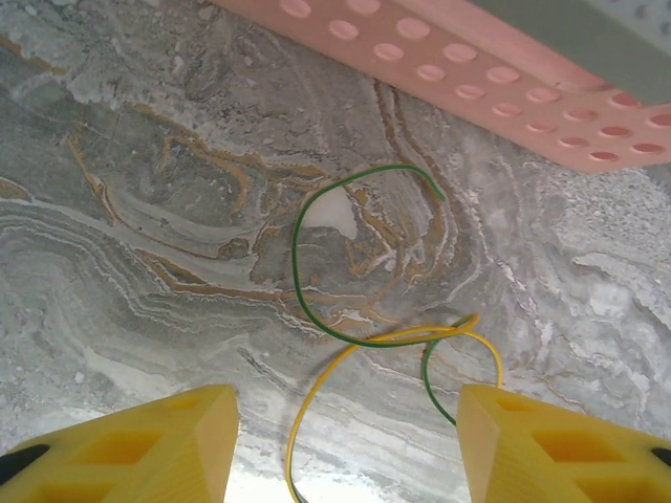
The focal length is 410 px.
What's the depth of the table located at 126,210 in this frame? around 4.7 inches
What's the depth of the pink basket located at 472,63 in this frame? around 4.3 inches
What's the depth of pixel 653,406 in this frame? around 7.4 inches
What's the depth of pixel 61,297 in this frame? around 4.5 inches
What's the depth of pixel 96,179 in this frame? around 4.6 inches
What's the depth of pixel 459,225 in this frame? around 6.1 inches
